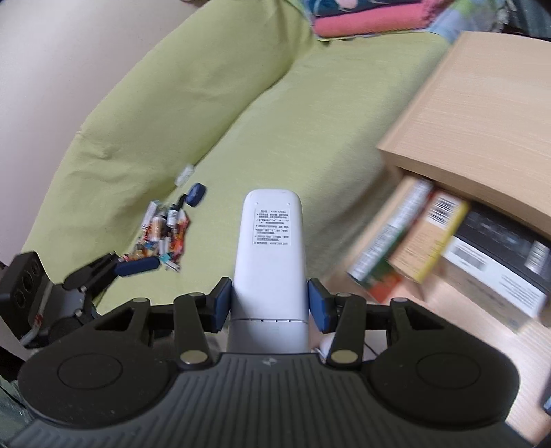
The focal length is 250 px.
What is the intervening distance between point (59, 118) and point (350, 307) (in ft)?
4.551

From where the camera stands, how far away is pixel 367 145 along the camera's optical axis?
1.469 ft

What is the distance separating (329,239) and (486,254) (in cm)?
33.5

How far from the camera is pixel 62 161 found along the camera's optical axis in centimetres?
76.8

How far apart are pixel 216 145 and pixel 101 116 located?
0.453 meters

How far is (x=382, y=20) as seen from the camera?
574 millimetres

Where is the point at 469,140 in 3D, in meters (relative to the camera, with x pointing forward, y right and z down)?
(0.186, 0.192, -0.074)

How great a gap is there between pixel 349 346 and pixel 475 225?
0.222 m

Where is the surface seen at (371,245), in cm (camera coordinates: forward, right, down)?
(25.2, 10.4, 2.9)

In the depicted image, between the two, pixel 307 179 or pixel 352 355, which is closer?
pixel 352 355

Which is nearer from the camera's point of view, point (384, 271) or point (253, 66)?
point (384, 271)

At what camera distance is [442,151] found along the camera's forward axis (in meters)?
0.204

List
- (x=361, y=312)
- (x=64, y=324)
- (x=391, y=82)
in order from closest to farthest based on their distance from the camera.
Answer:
(x=361, y=312)
(x=64, y=324)
(x=391, y=82)

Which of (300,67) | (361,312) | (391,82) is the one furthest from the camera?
(300,67)

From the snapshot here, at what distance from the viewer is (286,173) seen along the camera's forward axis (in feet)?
1.600

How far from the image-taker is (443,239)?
0.210 metres

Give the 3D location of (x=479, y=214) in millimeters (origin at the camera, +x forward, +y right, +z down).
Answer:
(192, 205, -2)

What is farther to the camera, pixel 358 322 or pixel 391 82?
pixel 391 82

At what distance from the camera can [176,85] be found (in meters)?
0.777

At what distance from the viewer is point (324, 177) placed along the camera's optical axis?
45.0 cm

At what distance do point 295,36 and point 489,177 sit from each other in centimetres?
96.7

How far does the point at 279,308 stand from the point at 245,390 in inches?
3.26

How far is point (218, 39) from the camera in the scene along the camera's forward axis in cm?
75.9
